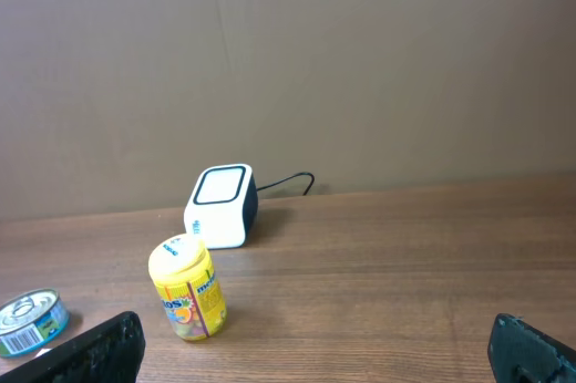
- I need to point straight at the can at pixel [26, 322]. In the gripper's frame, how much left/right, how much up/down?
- Shift 30.9 cm left and 20.5 cm down.
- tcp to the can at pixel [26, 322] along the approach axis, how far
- I'd say 21.4 cm.
